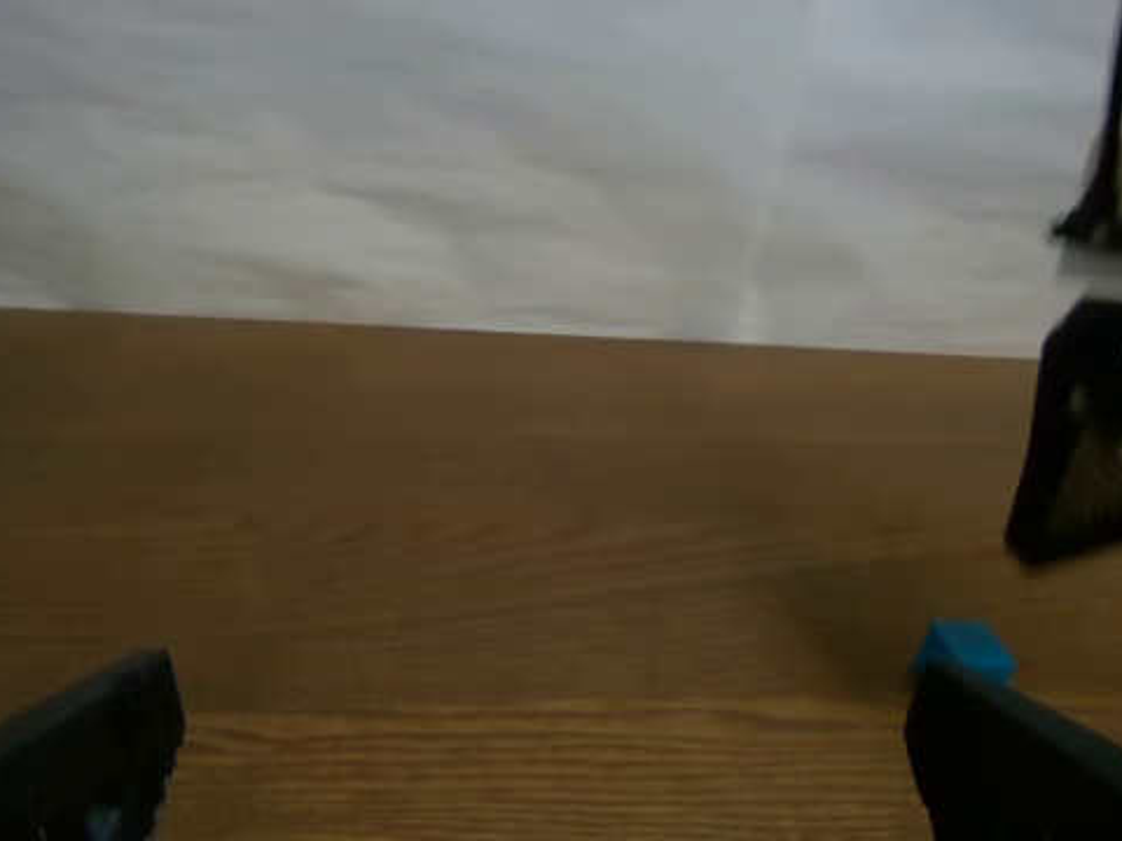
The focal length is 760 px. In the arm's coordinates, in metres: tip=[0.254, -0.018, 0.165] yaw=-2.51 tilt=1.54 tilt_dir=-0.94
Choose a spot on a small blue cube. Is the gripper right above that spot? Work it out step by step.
Small blue cube: pixel (964, 643)
Going straight down, the gripper lands: below the image
Gap right in the image: about 0.191 m
Gap up in the image: about 0.188 m
Image right, in the arm's axes = (cos(yaw), sin(yaw)) = (cos(-2.51), sin(-2.51)) = (-0.807, -0.590)
Image up, in the arm's axes = (-sin(yaw), cos(yaw)) = (0.590, -0.807)
Move = gap right * image right + gap up * image up = 0.191 * (-0.807, -0.590) + 0.188 * (0.590, -0.807) = (-0.043, -0.264) m
Goal = tip + move = (0.254, -0.018) + (-0.043, -0.264) = (0.211, -0.282) m
Length of the move = sqrt((-0.043)^2 + (-0.264)^2) = 0.267 m
Lined up (within 0.02 m)? 0.267 >= 0.02, so no
